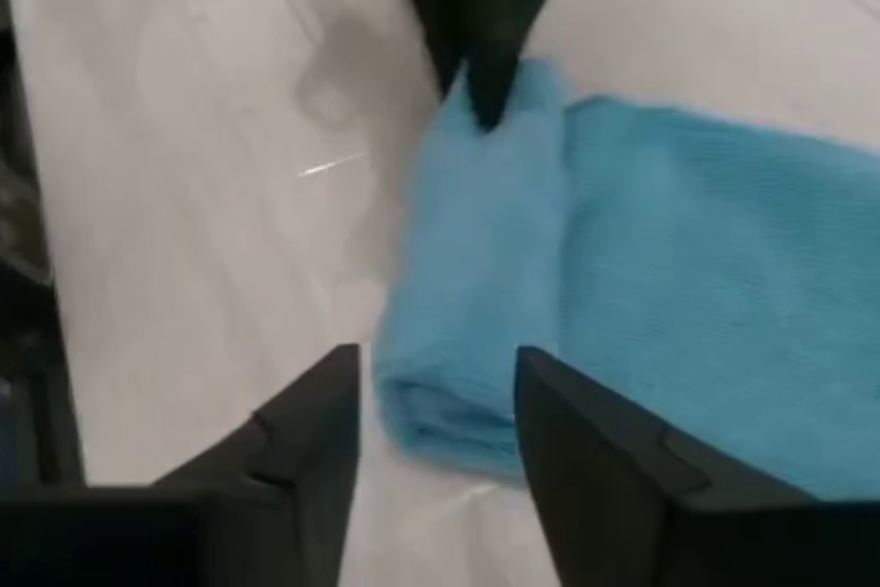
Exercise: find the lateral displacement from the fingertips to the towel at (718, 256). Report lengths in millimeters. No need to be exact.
99 right
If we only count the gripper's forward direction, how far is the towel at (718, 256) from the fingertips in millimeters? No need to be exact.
85
